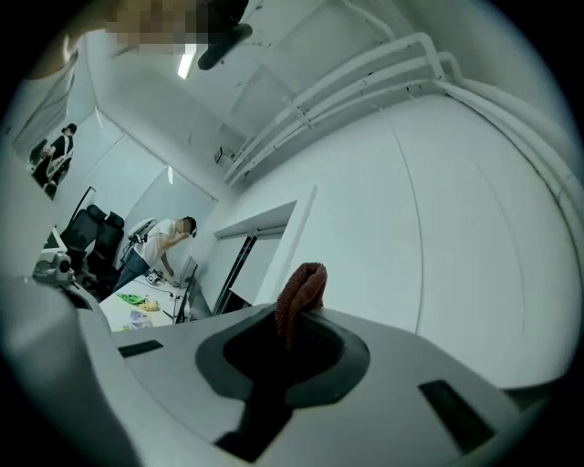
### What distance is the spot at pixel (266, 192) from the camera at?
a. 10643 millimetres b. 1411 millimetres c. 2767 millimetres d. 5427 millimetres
b

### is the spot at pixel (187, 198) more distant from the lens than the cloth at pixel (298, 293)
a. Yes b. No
a

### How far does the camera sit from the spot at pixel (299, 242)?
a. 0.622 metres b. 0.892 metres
a

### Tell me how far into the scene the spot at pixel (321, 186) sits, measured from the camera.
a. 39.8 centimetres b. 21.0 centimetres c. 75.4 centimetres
c

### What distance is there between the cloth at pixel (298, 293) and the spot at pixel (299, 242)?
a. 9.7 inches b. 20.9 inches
b

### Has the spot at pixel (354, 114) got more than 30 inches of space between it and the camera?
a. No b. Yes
b

